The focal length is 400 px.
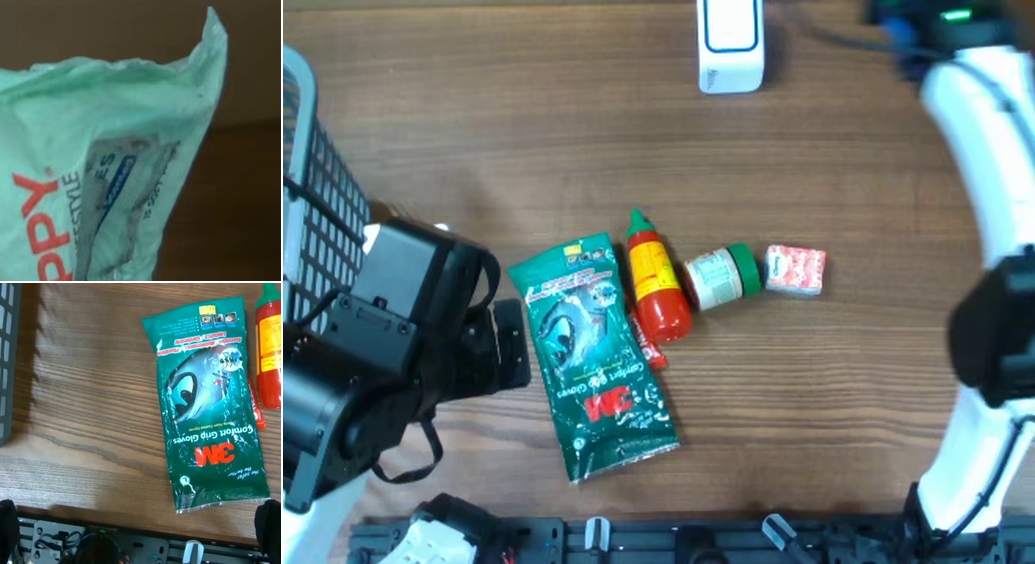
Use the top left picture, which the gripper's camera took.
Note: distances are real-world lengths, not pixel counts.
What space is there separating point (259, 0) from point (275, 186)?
223 mm

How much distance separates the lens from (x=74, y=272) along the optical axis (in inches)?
2.68

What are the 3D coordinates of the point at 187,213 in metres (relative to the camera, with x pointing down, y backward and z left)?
(0.070, -0.401, -0.043)

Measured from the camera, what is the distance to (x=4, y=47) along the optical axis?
9.35 inches

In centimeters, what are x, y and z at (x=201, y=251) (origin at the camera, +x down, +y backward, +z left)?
(10.2, -38.5, -5.3)

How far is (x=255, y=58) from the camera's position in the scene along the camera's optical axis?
36.1cm

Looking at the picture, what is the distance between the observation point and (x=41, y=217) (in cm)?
6.7

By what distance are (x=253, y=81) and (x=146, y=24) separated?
0.16 meters

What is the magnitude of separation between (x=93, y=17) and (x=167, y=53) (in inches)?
3.09

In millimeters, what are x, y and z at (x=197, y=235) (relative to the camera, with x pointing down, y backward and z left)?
(89, -393, -51)

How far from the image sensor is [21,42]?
0.788 ft

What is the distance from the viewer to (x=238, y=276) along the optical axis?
385 millimetres

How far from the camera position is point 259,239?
1.356ft

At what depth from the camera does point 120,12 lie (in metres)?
0.25

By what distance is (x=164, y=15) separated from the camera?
10.56 inches

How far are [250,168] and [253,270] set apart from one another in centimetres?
10.9

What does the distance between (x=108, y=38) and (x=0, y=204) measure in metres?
0.22
